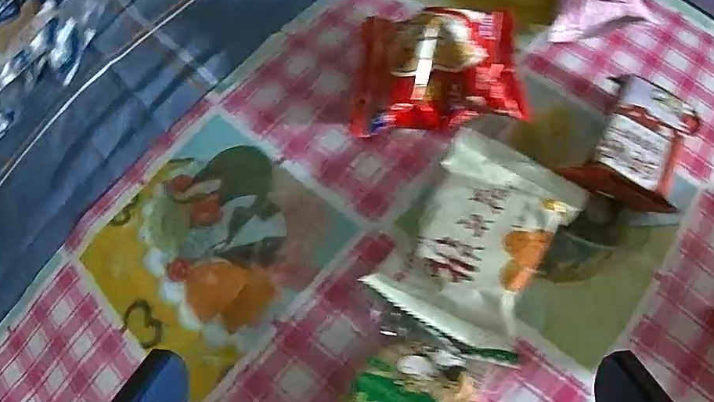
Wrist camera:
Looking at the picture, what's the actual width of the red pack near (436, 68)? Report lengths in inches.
3.0 inches.
